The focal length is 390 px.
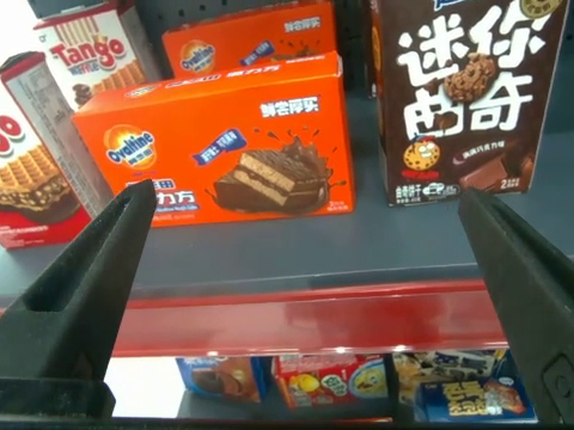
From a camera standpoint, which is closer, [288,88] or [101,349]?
[101,349]

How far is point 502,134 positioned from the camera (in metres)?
0.234

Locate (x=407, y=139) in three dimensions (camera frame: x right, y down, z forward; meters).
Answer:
(0.072, -0.046, 0.240)

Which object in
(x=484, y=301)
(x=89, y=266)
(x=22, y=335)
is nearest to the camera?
(x=22, y=335)

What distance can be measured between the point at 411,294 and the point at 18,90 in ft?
0.857

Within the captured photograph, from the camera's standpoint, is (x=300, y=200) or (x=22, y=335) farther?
(x=300, y=200)

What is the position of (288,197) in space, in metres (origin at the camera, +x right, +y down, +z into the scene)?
(0.001, -0.012, 0.273)

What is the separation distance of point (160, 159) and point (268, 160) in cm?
7.4

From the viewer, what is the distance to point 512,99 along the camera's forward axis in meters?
0.223

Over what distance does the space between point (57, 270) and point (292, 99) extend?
0.178 meters

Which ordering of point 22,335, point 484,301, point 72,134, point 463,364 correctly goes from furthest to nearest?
point 463,364
point 72,134
point 484,301
point 22,335

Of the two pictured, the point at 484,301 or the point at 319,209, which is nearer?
the point at 484,301

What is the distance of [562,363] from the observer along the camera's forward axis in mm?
80

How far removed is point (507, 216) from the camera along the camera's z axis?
0.109 meters

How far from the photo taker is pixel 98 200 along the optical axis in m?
0.291

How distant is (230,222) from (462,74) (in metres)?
0.176

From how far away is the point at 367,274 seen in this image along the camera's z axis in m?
0.229

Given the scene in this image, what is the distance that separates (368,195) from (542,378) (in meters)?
0.205

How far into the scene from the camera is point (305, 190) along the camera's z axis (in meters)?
0.268

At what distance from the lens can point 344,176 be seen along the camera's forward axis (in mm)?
259

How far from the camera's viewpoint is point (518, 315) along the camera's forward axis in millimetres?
96

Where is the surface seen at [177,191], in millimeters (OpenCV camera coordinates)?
(-78, -16, 280)

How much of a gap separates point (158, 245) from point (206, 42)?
0.227 m
